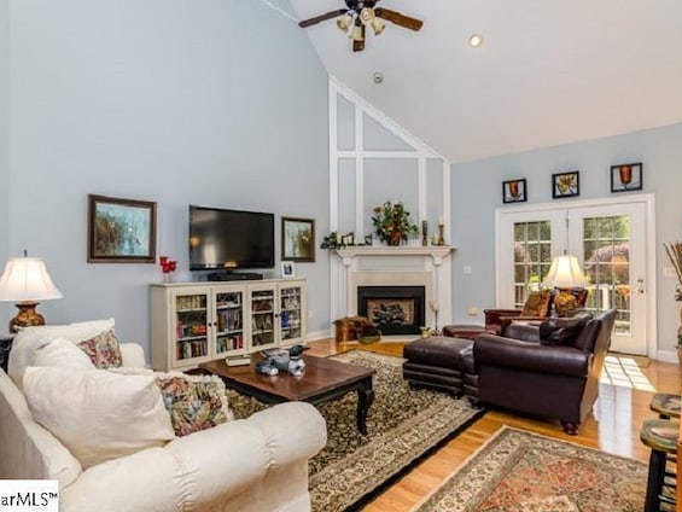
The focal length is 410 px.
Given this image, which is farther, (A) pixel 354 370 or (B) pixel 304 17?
(B) pixel 304 17

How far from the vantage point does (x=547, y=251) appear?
5.74 meters

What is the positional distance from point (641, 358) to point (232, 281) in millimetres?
5053

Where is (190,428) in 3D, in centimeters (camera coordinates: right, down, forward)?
(-54, 62, 146)

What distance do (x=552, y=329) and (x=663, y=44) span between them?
3.32 metres

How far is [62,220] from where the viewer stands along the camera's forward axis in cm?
379

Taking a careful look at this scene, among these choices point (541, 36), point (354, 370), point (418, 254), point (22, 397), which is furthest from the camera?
point (418, 254)

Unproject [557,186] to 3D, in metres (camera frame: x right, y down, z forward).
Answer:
(3.02, -0.97, 5.61)

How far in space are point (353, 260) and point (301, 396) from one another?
415 cm

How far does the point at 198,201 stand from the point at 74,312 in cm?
175

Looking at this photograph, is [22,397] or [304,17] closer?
[22,397]

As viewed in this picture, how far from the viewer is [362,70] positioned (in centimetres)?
593

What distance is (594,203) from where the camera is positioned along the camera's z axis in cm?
531

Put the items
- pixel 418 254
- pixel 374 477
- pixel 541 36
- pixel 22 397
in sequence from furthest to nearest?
1. pixel 418 254
2. pixel 541 36
3. pixel 374 477
4. pixel 22 397

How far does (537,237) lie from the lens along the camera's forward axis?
584cm

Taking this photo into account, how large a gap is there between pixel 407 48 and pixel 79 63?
3699 millimetres

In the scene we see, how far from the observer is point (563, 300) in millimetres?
4470

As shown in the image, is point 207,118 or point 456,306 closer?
point 207,118

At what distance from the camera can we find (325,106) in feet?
20.9

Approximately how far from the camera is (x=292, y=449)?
1.50 metres

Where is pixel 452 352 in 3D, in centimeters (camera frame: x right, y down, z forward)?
(98, 84, 354)

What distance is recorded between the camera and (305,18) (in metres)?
5.74

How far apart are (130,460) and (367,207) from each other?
18.5 feet
